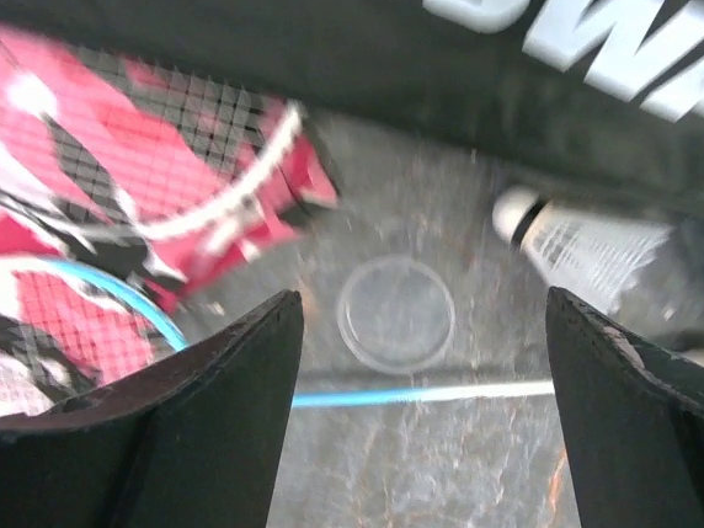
If a flashlight at the white tube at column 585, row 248 were aimed straight at the racket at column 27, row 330, which way across the photo would its beam point, left or right?
left
For a grab at the centre of this view, which way should the robot correct to get the racket, right or left?
left
When the white tube is dragged toward the photo's centre, which side of it leads, right or left?
left
